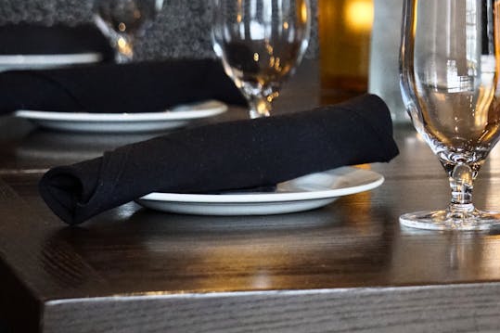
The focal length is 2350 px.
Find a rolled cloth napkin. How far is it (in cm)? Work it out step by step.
Pixel: (223, 158)
Endpoints: (39, 191), (390, 124)
Size in the image = √((390 - 39)² + (191 - 124)²) = 357 px
Actual size ≈ 21.7 cm
Distance = focal length × actual size / size in the image = 2350 × 21.7 / 357 = 142.8 cm
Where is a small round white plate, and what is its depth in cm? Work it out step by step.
Pixel: (269, 200)
Endpoints: (140, 205), (380, 183)
Size in the image = √((380 - 140)² + (205 - 183)²) = 241 px
Actual size ≈ 14.6 cm
Distance = focal length × actual size / size in the image = 2350 × 14.6 / 241 = 142.4 cm
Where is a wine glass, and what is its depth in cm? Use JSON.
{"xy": [461, 74], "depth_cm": 136.5}
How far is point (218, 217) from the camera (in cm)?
141.0
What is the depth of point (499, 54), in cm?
137.4
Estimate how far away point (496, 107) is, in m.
1.375
